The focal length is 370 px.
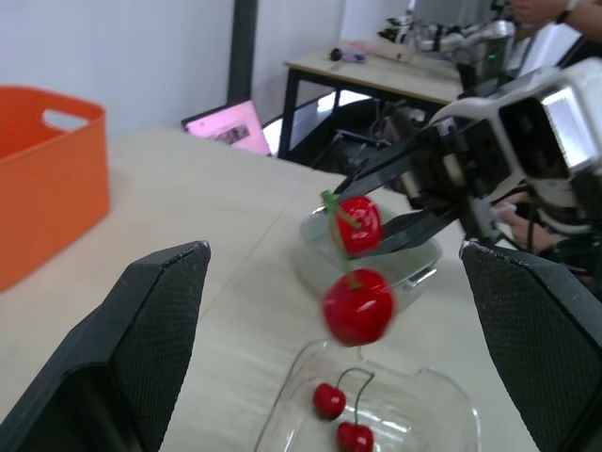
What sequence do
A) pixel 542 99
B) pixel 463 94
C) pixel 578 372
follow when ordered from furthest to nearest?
pixel 463 94 → pixel 542 99 → pixel 578 372

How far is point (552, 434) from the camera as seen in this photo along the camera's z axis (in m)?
0.066

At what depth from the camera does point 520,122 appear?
6.76 inches

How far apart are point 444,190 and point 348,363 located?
0.237m

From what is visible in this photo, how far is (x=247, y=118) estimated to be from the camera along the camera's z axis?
1117 mm

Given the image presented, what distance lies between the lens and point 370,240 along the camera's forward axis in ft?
0.584

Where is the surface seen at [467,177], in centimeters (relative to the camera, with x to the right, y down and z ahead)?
(8.7, -2.4, 19.6)

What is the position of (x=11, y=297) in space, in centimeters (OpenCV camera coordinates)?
(-31.4, 8.0, 39.4)

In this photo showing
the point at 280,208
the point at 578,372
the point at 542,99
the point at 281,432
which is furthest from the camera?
the point at 280,208

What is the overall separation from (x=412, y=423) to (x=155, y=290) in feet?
1.129

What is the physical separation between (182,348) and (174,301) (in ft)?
0.039

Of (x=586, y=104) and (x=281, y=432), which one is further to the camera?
(x=281, y=432)

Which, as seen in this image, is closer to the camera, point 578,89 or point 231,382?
point 578,89

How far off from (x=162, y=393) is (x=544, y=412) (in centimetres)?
7.2

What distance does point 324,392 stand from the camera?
0.323 meters

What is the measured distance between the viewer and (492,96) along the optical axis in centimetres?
22.7

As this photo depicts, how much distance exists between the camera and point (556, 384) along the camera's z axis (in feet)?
0.215

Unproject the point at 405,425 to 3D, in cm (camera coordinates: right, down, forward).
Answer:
(9.4, 18.4, 33.6)

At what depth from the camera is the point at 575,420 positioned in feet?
0.201

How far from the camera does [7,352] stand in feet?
1.123

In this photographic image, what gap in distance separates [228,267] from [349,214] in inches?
12.98

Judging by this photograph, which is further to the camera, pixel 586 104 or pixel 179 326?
pixel 586 104

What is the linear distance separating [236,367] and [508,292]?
12.90 inches
